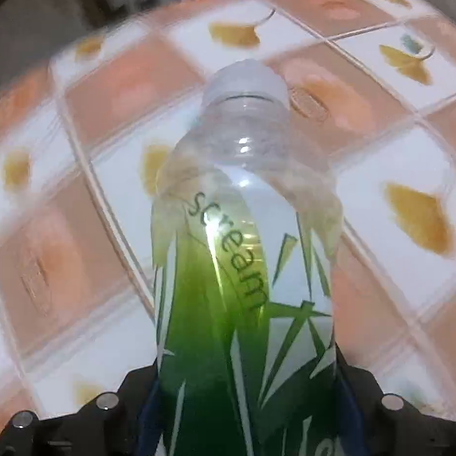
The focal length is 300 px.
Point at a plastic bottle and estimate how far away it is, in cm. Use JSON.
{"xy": [246, 207], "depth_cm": 9.2}
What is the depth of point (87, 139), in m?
0.191
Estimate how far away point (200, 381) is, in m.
0.081
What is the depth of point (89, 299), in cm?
16.5
